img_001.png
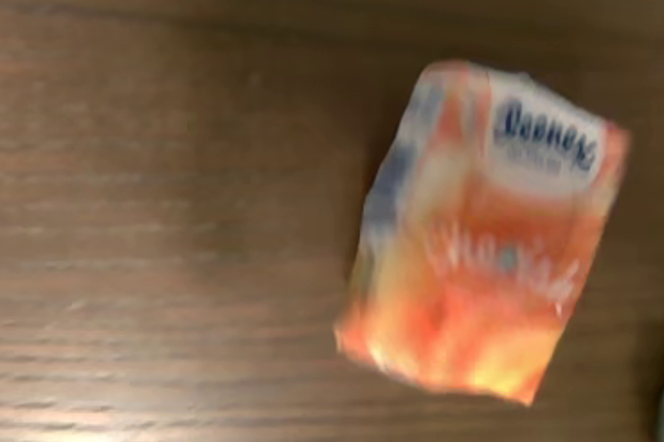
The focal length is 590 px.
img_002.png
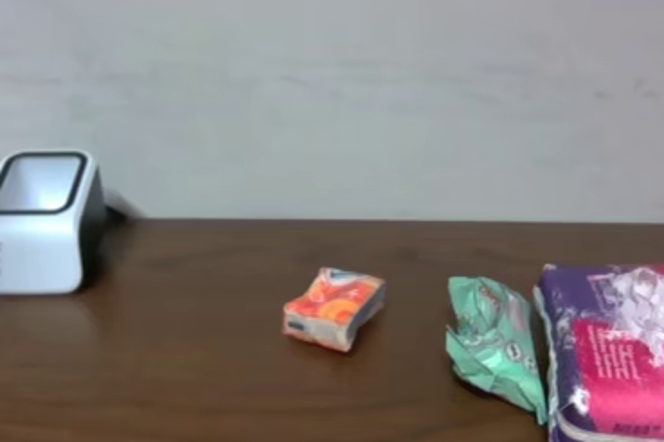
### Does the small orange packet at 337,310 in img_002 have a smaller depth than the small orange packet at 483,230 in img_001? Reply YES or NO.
NO

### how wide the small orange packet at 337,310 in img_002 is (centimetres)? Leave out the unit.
5.4

